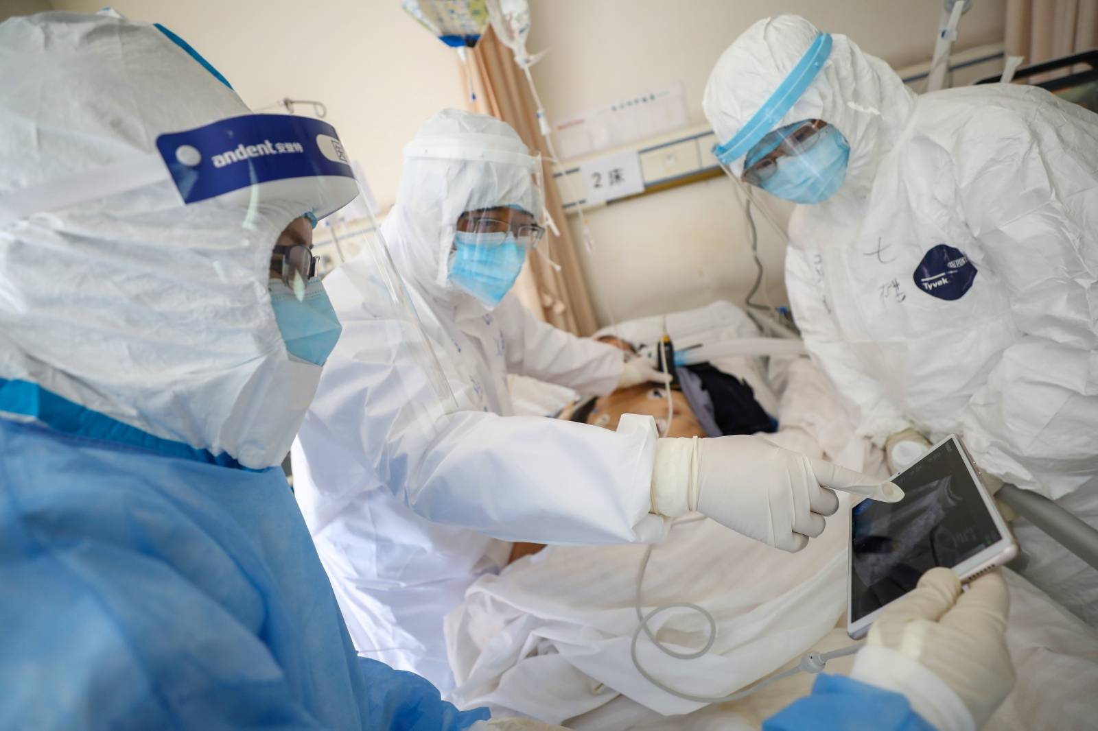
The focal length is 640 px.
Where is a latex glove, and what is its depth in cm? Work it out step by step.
Position in the image: (755, 486)
Endpoints: (652, 473), (898, 500)
Apparent span = √((898 - 652)² + (500 - 473)²) = 247 px
Physical span ≈ 22.6 cm
Depth = focal length × physical span / apparent span = 640 × 22.6 / 247 = 58.6 cm
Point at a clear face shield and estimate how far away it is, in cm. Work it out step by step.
Position in the image: (788, 145)
Endpoints: (775, 195), (821, 33)
Apparent span = √((821 - 775)² + (195 - 33)²) = 168 px
Physical span ≈ 22.4 cm
Depth = focal length × physical span / apparent span = 640 × 22.4 / 168 = 85.3 cm
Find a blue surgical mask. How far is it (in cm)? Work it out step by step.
Position in the image: (812, 170)
Endpoints: (777, 195), (849, 142)
Apparent span = √((849 - 777)² + (195 - 142)²) = 89 px
Physical span ≈ 11.9 cm
Depth = focal length × physical span / apparent span = 640 × 11.9 / 89 = 85.6 cm
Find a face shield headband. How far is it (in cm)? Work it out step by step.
Position in the image: (775, 103)
Endpoints: (722, 166), (830, 36)
Apparent span = √((830 - 722)² + (166 - 36)²) = 169 px
Physical span ≈ 21.6 cm
Depth = focal length × physical span / apparent span = 640 × 21.6 / 169 = 81.8 cm
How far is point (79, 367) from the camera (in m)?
0.447
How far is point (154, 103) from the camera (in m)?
0.462
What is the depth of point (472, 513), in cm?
64.3
